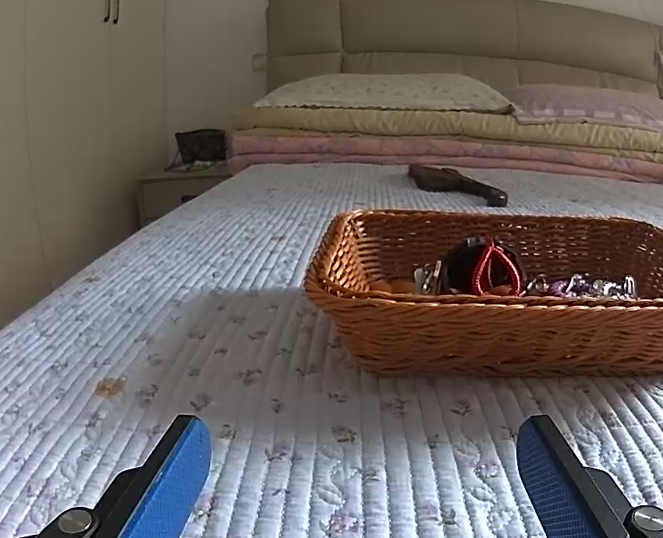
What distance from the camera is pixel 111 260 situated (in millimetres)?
511

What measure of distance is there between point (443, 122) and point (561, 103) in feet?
1.235

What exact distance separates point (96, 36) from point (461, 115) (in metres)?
1.247

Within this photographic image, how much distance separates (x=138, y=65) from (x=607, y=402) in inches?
76.94

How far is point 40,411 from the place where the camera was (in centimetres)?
24.5

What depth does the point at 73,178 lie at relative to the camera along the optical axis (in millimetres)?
1383

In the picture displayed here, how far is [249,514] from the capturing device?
183 millimetres

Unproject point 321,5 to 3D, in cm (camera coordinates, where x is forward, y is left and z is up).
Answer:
(165.8, 5.3, 101.1)

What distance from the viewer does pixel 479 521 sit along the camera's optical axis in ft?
0.566

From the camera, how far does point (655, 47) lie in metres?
1.524

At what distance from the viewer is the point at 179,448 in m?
0.096

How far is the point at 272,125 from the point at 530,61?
106.1cm

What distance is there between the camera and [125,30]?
1560mm

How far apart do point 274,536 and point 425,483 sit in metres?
0.071

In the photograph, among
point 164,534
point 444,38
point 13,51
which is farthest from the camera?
point 444,38

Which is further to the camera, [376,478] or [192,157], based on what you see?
[192,157]

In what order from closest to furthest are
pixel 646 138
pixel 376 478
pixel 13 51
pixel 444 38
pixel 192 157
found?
pixel 376 478 < pixel 13 51 < pixel 646 138 < pixel 444 38 < pixel 192 157

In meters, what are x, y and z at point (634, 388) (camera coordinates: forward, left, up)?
(0.248, -0.186, -0.073)

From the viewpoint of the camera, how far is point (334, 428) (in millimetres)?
239

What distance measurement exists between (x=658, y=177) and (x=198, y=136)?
1.740m

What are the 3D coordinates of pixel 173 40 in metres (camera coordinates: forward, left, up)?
(1.882, 0.708, 1.006)

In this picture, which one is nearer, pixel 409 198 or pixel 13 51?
pixel 409 198
